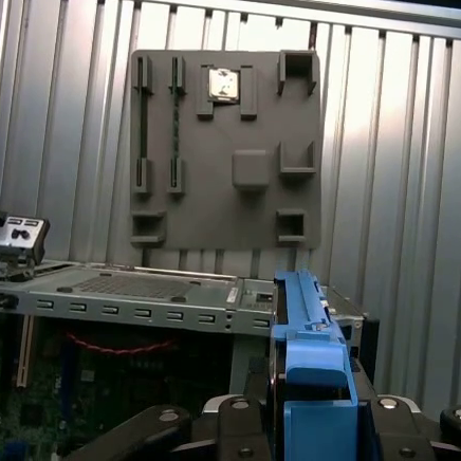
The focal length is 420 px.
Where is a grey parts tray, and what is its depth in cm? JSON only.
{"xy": [226, 139], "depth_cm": 45.8}
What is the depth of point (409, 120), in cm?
48.2
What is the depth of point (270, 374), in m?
0.130
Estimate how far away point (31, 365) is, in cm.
42.0
